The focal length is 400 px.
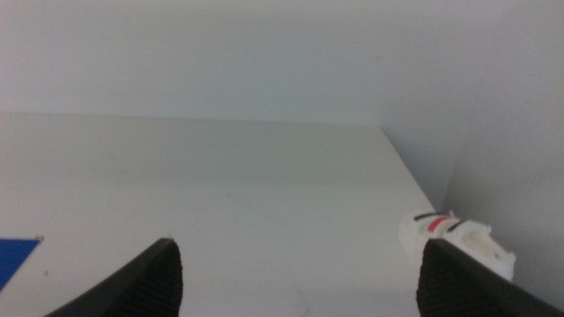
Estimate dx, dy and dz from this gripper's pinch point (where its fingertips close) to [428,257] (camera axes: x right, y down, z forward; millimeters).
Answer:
(35, -5, -7)

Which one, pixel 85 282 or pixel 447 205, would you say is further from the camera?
pixel 447 205

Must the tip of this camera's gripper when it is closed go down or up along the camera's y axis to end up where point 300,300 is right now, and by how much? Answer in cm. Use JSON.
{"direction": "down", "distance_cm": 8.1}

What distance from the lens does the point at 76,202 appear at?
1.454 feet

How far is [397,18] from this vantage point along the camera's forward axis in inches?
23.52

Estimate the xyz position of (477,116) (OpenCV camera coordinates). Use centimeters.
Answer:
(32.5, -7.1, 64.8)

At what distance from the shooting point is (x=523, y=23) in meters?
0.543

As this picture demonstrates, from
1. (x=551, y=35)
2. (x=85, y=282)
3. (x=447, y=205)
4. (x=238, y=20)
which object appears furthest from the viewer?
(x=447, y=205)

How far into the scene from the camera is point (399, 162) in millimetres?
558

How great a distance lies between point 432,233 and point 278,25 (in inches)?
15.33

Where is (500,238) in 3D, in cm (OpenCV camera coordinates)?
(32.9, 11.4, 58.6)

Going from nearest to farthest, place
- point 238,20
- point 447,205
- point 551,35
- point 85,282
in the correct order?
point 85,282
point 551,35
point 238,20
point 447,205

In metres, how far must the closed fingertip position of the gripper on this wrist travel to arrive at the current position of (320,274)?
0.242

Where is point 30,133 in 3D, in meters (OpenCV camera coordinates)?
(-0.378, -0.042, 0.615)

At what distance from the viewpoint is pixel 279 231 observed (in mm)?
405

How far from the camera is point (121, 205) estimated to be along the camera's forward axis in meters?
0.440

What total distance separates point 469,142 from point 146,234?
53.9 cm

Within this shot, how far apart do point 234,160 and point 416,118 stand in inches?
12.78

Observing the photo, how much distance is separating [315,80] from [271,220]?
0.296 meters

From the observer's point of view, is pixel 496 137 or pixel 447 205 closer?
pixel 496 137

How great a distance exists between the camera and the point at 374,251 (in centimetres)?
37.8

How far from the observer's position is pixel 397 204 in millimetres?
453

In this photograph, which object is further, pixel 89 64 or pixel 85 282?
pixel 89 64

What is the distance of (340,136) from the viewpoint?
0.638 m

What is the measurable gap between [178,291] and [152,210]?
33.7cm

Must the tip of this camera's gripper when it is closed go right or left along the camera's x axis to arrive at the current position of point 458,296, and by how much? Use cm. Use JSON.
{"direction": "right", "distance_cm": 3.6}

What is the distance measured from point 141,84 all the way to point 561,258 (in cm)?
61.8
